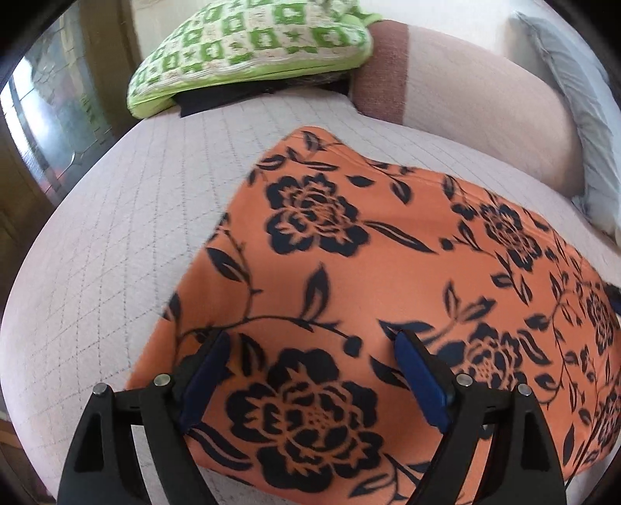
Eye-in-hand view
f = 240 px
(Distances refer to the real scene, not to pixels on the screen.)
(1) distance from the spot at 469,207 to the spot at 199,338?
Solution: Approx. 22.5 centimeters.
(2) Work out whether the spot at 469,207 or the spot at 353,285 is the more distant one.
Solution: The spot at 469,207.
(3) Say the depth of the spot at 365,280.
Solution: Approx. 13.6 centimeters.
